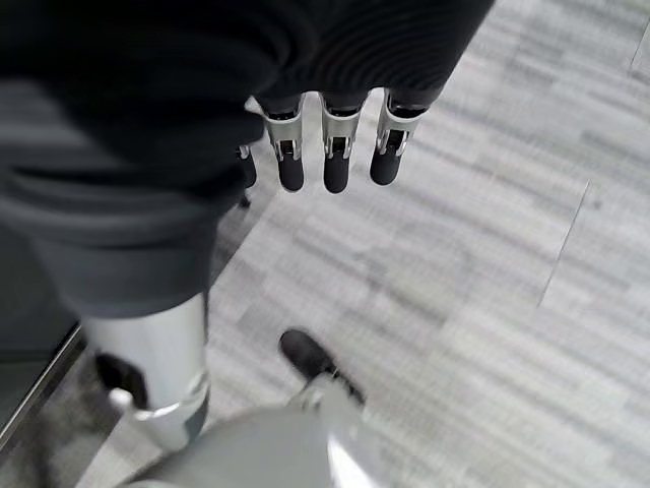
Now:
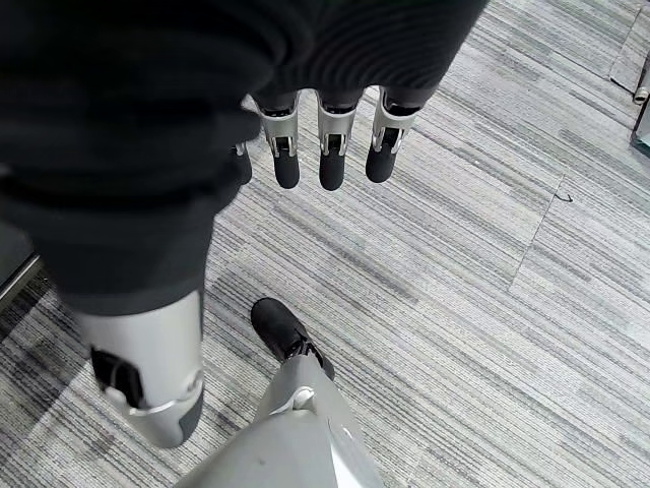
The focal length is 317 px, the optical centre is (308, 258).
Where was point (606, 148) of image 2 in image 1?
[633, 149]
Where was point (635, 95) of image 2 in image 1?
out of view
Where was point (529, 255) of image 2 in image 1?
[559, 267]
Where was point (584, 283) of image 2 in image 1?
[622, 292]
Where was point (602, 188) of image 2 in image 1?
[632, 191]
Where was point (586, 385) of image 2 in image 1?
[634, 398]
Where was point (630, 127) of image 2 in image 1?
out of view
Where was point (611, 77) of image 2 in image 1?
[633, 71]
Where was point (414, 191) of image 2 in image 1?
[431, 210]
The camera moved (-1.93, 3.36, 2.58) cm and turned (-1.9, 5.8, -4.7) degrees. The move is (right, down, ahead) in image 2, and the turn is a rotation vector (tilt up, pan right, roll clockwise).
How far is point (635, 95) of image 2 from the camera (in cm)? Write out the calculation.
Same point in image 1: out of view, so can't triangulate
Depth ~ 70.5 cm
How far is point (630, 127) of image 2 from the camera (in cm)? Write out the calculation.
Same point in image 1: out of view, so can't triangulate
Depth ~ 68.0 cm
